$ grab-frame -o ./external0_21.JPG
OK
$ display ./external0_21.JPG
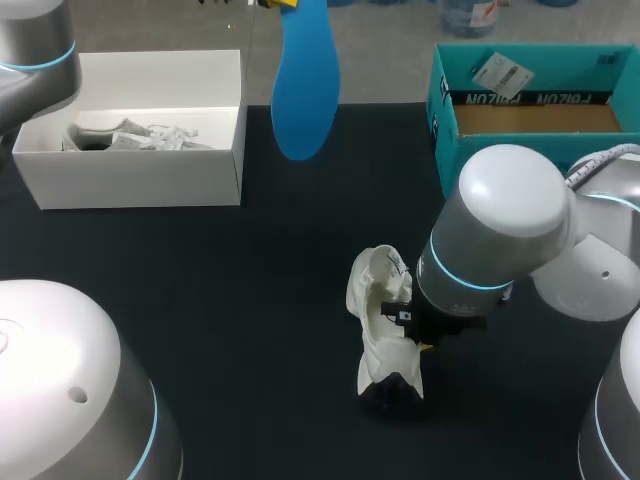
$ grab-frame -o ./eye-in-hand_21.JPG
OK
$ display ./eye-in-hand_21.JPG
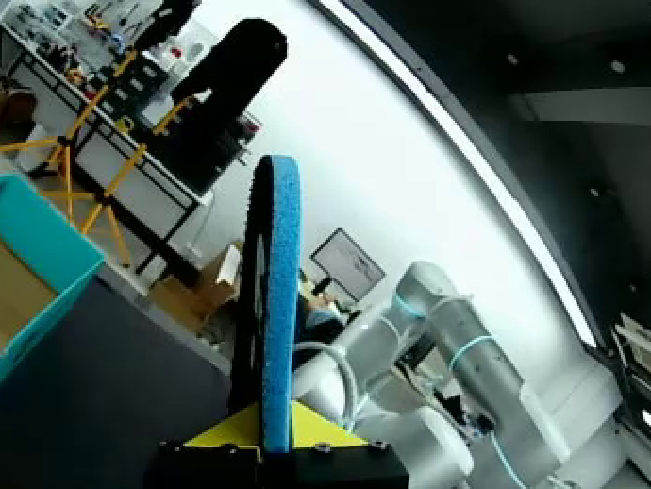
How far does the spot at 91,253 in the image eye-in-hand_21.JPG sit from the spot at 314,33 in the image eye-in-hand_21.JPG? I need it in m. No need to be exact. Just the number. 3.0
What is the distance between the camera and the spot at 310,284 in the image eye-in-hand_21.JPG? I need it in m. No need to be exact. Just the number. 3.2
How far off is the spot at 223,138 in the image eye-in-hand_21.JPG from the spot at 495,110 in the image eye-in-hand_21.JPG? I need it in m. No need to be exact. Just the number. 2.2
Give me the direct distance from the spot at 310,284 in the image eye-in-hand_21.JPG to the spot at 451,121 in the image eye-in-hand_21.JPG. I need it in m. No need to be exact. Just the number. 1.7
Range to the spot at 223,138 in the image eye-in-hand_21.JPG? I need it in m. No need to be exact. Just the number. 2.6
